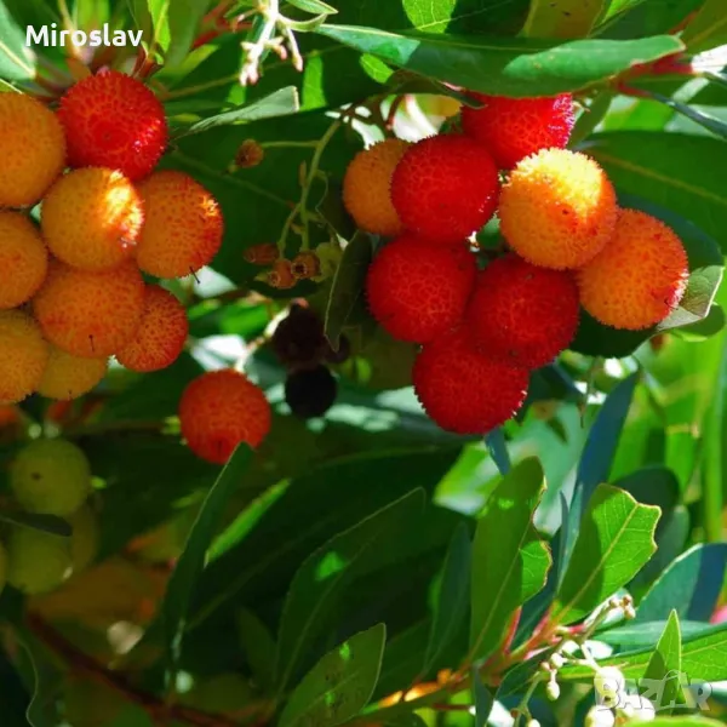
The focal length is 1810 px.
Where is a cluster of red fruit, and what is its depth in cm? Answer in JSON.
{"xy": [514, 276], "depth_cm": 33.1}
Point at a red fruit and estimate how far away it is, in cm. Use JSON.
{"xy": [524, 312], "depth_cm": 32.6}
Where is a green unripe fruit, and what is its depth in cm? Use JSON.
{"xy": [51, 478], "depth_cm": 36.5}
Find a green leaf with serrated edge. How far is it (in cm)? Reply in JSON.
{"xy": [504, 57], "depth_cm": 30.9}
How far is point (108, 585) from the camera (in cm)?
41.5
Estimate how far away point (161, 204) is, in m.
0.316
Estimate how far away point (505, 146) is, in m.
0.325
